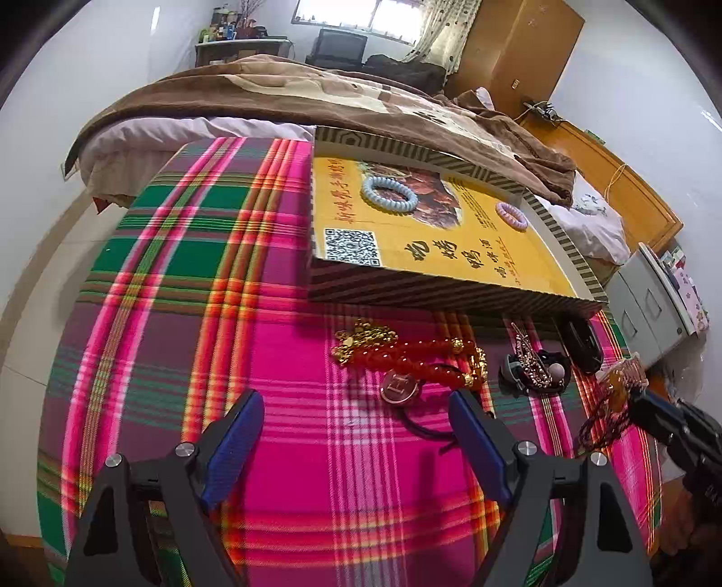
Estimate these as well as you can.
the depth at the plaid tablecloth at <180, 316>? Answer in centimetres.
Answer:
13.4 centimetres
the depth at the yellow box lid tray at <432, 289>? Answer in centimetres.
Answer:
16.1 centimetres
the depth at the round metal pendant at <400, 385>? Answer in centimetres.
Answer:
13.6 centimetres
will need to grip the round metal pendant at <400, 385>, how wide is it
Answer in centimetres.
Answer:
1.9 centimetres
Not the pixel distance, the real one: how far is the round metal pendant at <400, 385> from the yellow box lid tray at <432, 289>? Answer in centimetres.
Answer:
6.1 centimetres
